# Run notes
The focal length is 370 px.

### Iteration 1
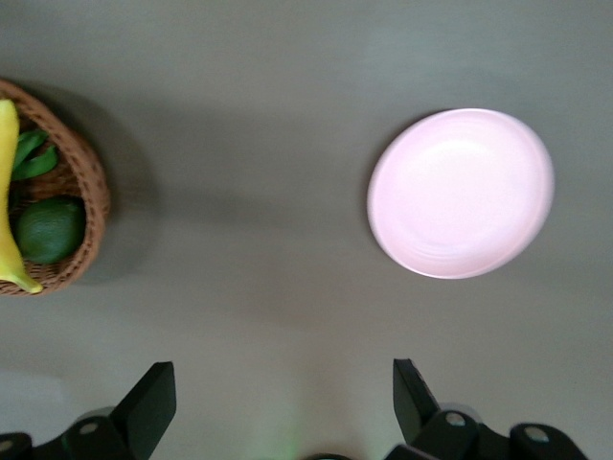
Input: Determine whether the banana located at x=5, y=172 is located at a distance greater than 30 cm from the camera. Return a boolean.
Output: true
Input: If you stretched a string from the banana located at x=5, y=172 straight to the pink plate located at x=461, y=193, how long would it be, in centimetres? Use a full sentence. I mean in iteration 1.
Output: The pink plate located at x=461, y=193 lies at a distance from the banana located at x=5, y=172 of about 48 cm.

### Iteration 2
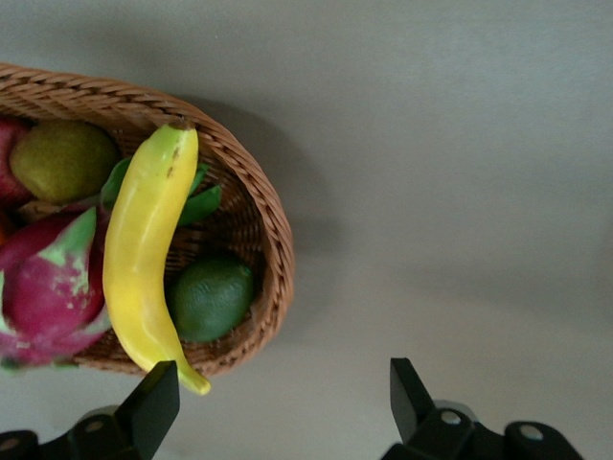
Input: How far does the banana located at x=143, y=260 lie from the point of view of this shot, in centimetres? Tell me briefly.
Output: The banana located at x=143, y=260 sits 24 cm from the camera.

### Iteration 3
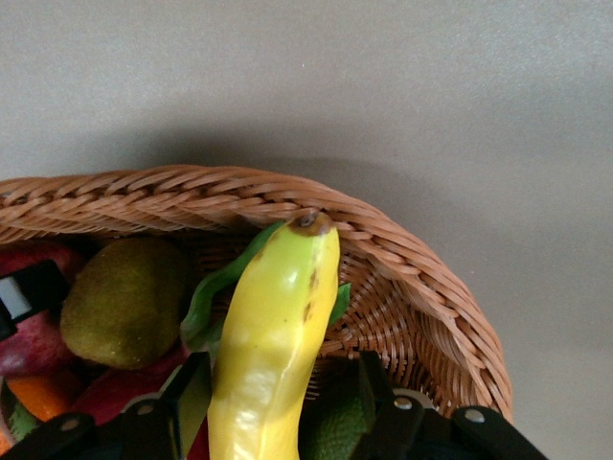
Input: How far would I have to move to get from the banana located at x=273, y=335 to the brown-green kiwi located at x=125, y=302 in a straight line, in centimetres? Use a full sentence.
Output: The distance separating the banana located at x=273, y=335 and the brown-green kiwi located at x=125, y=302 is roughly 8 cm.
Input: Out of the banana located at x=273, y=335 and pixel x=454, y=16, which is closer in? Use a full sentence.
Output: Of the two, the banana located at x=273, y=335 and pixel x=454, y=16, the one nearest the camera is the banana located at x=273, y=335.
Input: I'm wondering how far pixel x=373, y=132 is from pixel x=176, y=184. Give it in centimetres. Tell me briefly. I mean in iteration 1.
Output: Going straight from pixel x=176, y=184 to pixel x=373, y=132 covers 24 cm.
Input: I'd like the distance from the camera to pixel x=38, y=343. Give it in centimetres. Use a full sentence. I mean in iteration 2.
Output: As far as I can tell, pixel x=38, y=343 is 26 cm from the camera.
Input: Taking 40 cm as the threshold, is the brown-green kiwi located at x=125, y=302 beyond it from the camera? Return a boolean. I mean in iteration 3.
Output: false
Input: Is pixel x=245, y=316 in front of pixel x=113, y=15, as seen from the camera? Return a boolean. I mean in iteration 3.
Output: true
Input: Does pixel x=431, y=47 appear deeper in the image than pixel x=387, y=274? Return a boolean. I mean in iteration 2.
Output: false
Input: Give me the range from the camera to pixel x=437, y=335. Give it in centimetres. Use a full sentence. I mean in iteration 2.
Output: The distance between the camera and pixel x=437, y=335 comes out to 35 cm.
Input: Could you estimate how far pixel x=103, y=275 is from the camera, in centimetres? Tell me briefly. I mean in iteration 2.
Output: Pixel x=103, y=275 sits 25 cm from the camera.
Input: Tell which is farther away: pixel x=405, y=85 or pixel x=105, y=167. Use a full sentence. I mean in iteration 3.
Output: Of pixel x=405, y=85 and pixel x=105, y=167, the one with the larger depth is pixel x=105, y=167.
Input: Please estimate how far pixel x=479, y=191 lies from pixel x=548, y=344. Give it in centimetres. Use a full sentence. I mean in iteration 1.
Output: Measured in 3D, the distance from pixel x=479, y=191 to pixel x=548, y=344 is 25 cm.
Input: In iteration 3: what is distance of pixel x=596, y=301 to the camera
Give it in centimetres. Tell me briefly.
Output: The distance from the camera to pixel x=596, y=301 is 21 cm.
